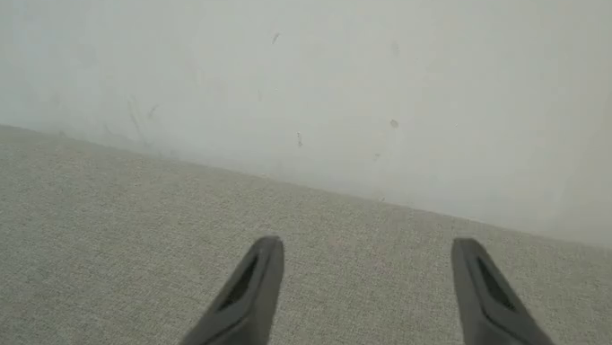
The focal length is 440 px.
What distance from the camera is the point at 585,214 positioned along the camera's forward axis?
487 millimetres

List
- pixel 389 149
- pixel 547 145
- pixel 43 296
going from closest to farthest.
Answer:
pixel 43 296
pixel 547 145
pixel 389 149

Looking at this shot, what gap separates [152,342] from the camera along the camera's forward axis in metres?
0.278

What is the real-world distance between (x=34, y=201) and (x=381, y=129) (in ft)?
1.180

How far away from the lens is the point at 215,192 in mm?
454

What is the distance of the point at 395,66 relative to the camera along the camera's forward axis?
498 millimetres

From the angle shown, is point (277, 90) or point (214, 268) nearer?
point (214, 268)

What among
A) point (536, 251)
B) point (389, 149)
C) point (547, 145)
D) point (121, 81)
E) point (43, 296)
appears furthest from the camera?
point (121, 81)

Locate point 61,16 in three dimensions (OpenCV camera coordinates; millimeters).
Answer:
(-327, -209, 649)

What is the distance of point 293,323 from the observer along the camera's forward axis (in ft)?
0.958

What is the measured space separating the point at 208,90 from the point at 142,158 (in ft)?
0.446

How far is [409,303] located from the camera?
310 millimetres

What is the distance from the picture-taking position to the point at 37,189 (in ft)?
1.455

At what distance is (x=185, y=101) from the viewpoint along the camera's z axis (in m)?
0.636

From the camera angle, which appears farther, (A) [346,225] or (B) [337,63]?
(B) [337,63]

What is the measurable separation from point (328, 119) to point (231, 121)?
5.53 inches

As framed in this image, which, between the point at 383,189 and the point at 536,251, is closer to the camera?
the point at 536,251

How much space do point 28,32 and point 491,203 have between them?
0.683 metres

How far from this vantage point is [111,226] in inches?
15.21

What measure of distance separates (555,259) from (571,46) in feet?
0.703

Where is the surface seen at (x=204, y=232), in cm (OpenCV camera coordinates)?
(-8.4, 5.0, 38.3)

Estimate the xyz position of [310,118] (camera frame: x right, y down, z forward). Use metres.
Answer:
(0.006, -0.069, 0.572)

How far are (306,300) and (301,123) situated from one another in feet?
1.019
